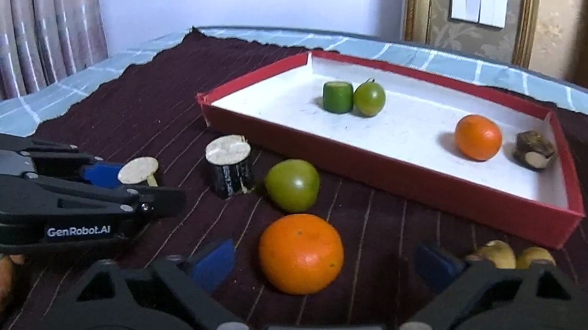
[request] Across, is the orange located at <300, 251> bigger than 20 mm? Write 1 for yes and 0 for no.
[reply] 1
[request] How far back from the lens is the green fruit located at <291, 181>?
[reply] 190 mm
[request] Is the green fruit located at <291, 181>'s width bigger than 84 mm? Write 1 for yes and 0 for no.
[reply] 0
